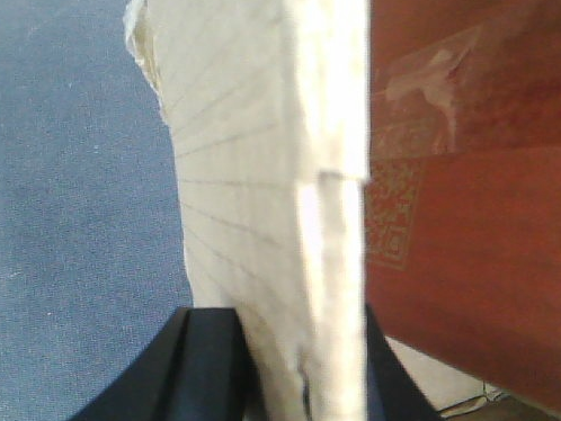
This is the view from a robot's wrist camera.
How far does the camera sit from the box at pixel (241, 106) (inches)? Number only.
3.7

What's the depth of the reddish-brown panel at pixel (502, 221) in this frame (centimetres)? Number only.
15.4

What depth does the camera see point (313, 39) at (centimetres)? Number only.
6.5

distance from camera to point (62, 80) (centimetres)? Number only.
44.6

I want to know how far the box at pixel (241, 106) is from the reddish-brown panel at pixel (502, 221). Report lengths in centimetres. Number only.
9.1

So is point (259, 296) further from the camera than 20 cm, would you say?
No.

